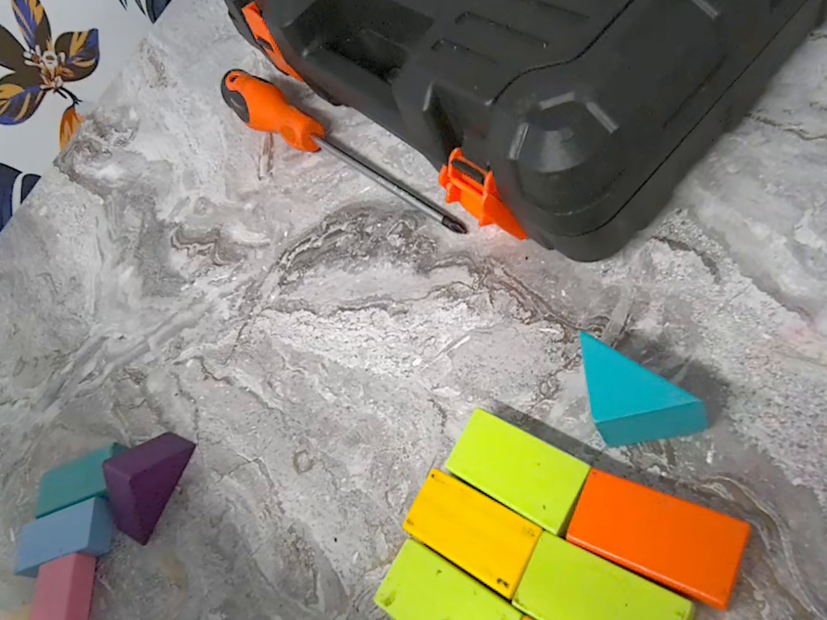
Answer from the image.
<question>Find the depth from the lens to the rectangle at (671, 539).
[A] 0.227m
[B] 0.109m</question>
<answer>[A] 0.227m</answer>
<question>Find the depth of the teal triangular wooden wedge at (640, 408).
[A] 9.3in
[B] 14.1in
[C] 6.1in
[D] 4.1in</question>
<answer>[A] 9.3in</answer>
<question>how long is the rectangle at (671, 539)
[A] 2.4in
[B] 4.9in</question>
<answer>[A] 2.4in</answer>
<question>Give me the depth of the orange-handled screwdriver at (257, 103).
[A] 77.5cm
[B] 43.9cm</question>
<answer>[B] 43.9cm</answer>
